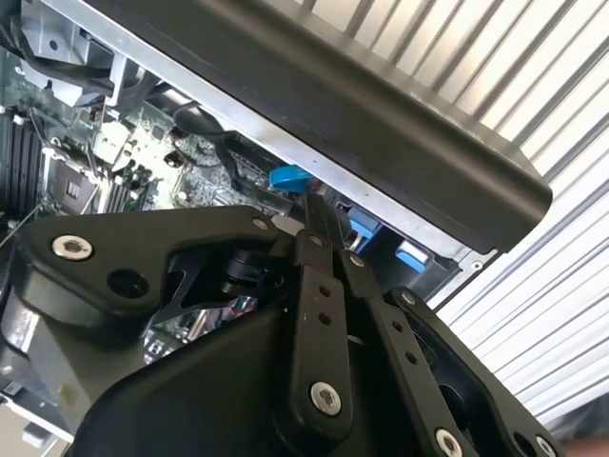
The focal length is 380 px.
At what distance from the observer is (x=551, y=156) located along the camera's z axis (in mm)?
295

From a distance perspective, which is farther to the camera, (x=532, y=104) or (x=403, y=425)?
(x=532, y=104)

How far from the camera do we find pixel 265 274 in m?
0.118

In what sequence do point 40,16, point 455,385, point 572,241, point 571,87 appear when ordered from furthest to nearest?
point 572,241 → point 571,87 → point 40,16 → point 455,385

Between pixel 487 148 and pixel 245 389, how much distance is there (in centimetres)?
14.0

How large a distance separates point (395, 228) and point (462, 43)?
175 mm

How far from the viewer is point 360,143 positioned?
0.161 m

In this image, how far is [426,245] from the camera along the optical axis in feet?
0.576

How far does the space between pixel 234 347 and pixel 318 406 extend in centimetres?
2.1

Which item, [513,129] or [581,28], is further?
[513,129]

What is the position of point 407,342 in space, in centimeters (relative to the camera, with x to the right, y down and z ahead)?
(2.6, 2.8, 9.3)

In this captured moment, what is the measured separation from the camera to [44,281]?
0.220 feet

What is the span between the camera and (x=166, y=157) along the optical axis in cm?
35.9

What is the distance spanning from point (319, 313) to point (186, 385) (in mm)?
35

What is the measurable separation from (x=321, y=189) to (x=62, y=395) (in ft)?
0.461

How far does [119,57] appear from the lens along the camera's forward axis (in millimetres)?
178

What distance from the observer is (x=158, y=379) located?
6.3 cm

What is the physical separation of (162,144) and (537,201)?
31.8cm

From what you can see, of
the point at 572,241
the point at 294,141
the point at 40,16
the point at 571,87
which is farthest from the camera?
the point at 572,241

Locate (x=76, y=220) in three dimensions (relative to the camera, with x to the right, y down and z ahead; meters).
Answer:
(-0.049, -0.001, 0.081)

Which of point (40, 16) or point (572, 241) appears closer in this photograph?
point (40, 16)

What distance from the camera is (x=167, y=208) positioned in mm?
399

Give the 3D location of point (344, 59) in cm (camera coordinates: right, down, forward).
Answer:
(1.7, -6.9, 15.5)
